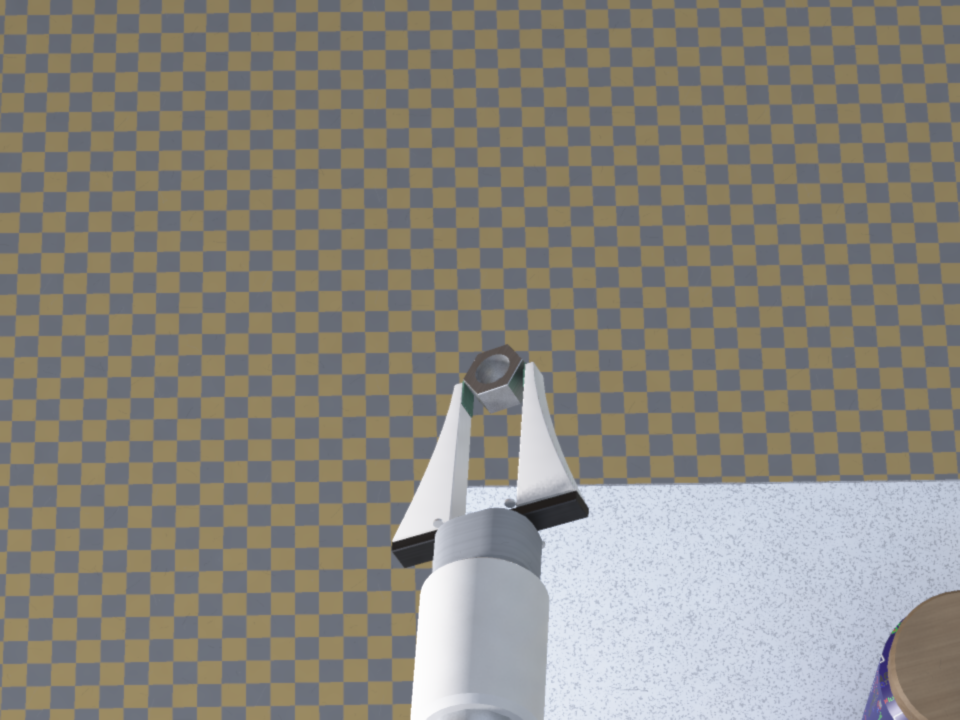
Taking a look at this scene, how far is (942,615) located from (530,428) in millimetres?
286

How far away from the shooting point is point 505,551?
1.556m

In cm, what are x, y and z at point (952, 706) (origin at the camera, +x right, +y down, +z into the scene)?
(22.6, 16.6, 177.1)

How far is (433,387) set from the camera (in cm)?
278.3

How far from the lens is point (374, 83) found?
2.896 metres

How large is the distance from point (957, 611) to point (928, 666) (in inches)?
1.28

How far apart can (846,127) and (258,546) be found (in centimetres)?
57.3

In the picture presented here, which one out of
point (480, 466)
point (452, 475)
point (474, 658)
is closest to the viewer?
point (474, 658)

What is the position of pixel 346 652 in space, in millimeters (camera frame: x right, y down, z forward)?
(-97, 213, 2690)

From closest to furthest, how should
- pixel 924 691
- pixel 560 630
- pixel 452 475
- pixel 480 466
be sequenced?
pixel 452 475 → pixel 924 691 → pixel 560 630 → pixel 480 466

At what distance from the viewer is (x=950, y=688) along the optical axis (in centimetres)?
177.5

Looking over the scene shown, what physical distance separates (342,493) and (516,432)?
139 mm

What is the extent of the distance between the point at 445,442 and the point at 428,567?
43.08 inches

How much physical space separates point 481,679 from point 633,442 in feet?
4.171

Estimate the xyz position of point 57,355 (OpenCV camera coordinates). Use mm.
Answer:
(-319, -3, 2790)

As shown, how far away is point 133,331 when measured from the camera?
2800 mm

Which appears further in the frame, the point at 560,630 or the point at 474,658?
the point at 560,630

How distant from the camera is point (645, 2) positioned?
2.932 metres

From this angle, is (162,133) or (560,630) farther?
(162,133)

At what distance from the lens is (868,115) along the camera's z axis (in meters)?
2.890

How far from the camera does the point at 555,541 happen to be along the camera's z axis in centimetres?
193.4

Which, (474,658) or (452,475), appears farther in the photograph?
(452,475)

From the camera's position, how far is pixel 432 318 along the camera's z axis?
280.8cm
